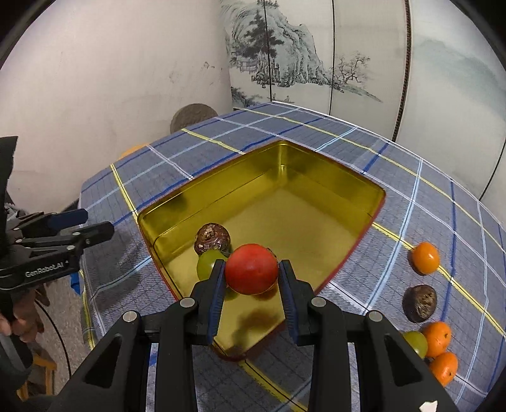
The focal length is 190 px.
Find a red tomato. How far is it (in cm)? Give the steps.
Location: (252, 266)
Endpoints: (225, 269), (277, 269)
Size in pixels = 277 − 225 = 52 px
Physical size ≈ 3.0 cm
Depth = focal length × physical size ÷ size in pixels = 190 × 3.0 ÷ 52 = 11.0 cm
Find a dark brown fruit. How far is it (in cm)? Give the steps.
Location: (211, 236)
Endpoints: (195, 238), (230, 240)
Size in pixels = √((230 − 195)² + (240 − 238)²) = 35 px
Physical size ≈ 3.5 cm
Depth = focal length × physical size ÷ size in pixels = 190 × 3.5 ÷ 35 = 19.0 cm
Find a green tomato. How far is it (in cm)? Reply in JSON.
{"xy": [208, 258], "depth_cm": 16.4}
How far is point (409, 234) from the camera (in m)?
0.198
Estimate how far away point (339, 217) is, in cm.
22.7
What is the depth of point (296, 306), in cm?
7.7
